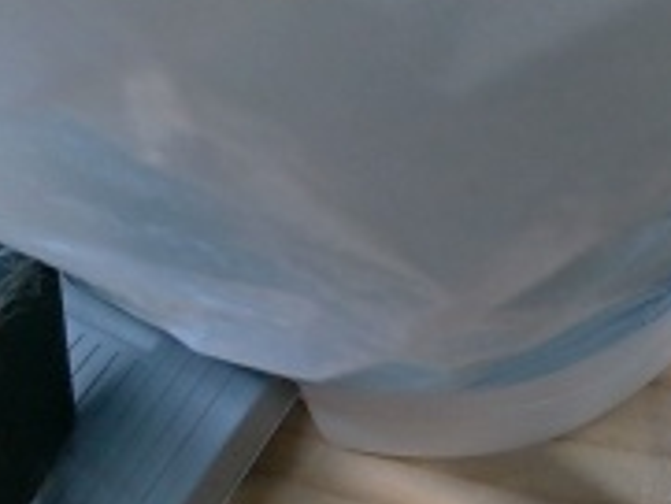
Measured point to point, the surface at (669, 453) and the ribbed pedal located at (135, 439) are 76 mm apart.
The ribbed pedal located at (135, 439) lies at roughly 90 mm from the camera.
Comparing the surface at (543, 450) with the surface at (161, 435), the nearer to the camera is the surface at (161, 435).
